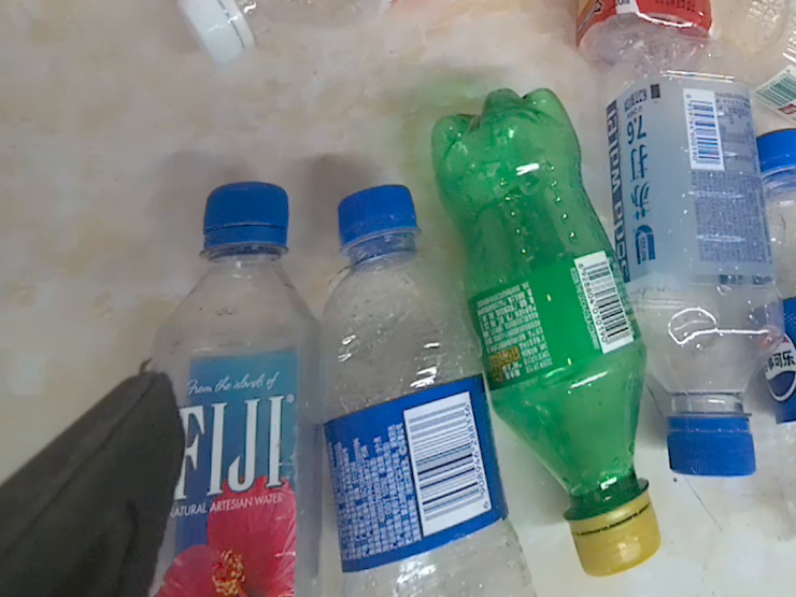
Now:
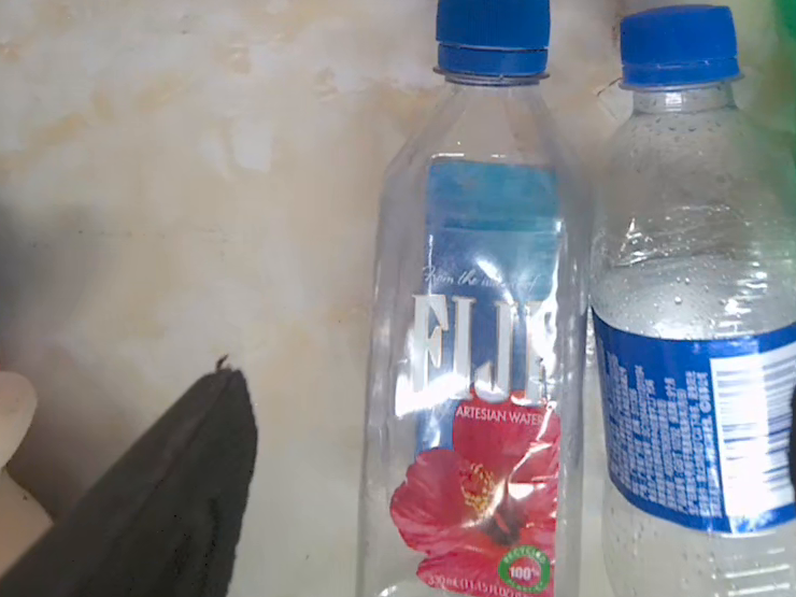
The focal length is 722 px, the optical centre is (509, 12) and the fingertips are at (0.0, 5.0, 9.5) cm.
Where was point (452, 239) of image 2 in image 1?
[211, 360]
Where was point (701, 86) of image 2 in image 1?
[390, 234]
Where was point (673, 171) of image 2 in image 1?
[374, 291]
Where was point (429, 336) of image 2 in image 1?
[191, 442]
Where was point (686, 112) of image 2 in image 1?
[381, 253]
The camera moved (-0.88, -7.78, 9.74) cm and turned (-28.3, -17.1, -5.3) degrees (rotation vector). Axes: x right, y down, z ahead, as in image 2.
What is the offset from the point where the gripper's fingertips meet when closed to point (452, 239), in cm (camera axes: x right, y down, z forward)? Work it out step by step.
In image 1: (211, 360)
Lens distortion: small
Without the rotation = (211, 360) rotated by (28.3, 17.1, 5.3) degrees = (450, -47)
Parallax in y = -47 - 239 = -286 px
Pixels from centre = -47 - 12 = -59 px
Depth = (focal length * move down - pixels from centre * move ahead) / parallax = (722 * (-7.78) - (-59) * 9.74) / (-286) = (-5617.16 - (-574.66)) / (-286) = -5042.5 / (-286) = 17.6 cm
Right of the camera: about -1.4 cm
Down from the camera: about 5.2 cm
Offset = (right, down, depth) - fingertips = (-1.4, 5.2, 17.6) - (0.0, 5.0, 9.5) = (-1.4, 0.2, 8.1) cm
Between the fingers? no
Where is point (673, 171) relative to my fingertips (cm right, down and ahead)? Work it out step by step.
In image 1: (374, 291)
Lens distortion: small
Without the rotation = (374, 291) rotated by (28.3, 17.1, 5.3) degrees = (590, -85)
Parallax in y = -85 - 171 = -256 px
Pixels from centre = -85 - 12 = -97 px
Depth = (focal length * move down - pixels from centre * move ahead) / parallax = (722 * (-7.78) - (-97) * 9.74) / (-256) = (-5617.16 - (-944.78)) / (-256) = -4672.38 / (-256) = 18.3 cm
Right of the camera: about 4.2 cm
Down from the camera: about 3.8 cm
Offset = (right, down, depth) - fingertips = (4.2, 3.8, 18.3) - (0.0, 5.0, 9.5) = (4.2, -1.2, 8.8) cm
Between the fingers? no
